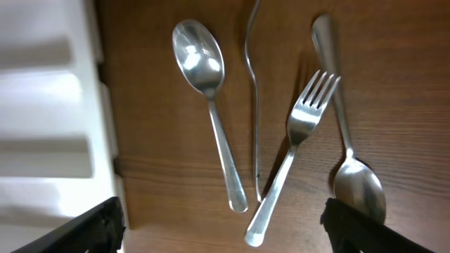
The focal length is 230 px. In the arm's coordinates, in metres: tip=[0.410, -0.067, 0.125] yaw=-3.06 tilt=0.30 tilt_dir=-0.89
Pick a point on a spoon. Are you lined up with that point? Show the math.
Spoon: at (198, 56)
Where the gripper would land: (247, 136)
Error right in the picture ≈ -0.045 m
Error up in the picture ≈ 0.076 m
Picture right, in the arm's axes = (cos(yaw), sin(yaw)) = (cos(-3.06), sin(-3.06)) = (-0.997, -0.082)
Picture up, in the arm's axes = (-sin(yaw), cos(yaw)) = (0.082, -0.997)
Move = error right × picture right + error up × picture up = -0.045 × (-0.997, -0.082) + 0.076 × (0.082, -0.997) = (0.051, -0.072) m
Goal = tip + move = (0.410, -0.067) + (0.051, -0.072) = (0.461, -0.139) m
Distance to move = √(0.051² + (-0.072)²) = 0.088 m
Lined up (within 0.02 m)? 0.088 ≥ 0.02, so no
